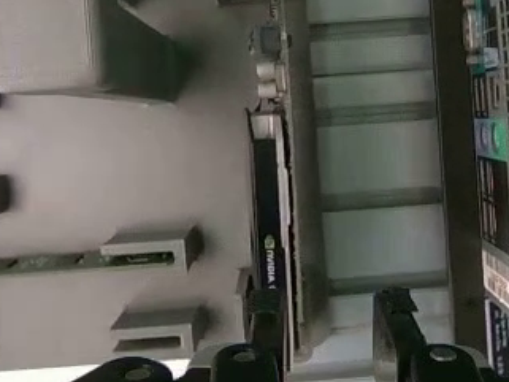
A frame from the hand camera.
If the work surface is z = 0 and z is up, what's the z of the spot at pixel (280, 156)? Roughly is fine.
8 cm
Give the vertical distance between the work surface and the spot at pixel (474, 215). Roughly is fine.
2 cm
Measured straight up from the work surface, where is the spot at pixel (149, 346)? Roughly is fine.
2 cm
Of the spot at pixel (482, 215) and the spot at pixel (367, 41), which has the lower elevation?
the spot at pixel (367, 41)
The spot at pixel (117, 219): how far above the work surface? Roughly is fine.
0 cm
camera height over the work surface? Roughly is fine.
29 cm
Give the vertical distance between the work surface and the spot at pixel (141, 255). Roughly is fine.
2 cm
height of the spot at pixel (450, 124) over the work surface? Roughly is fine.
2 cm
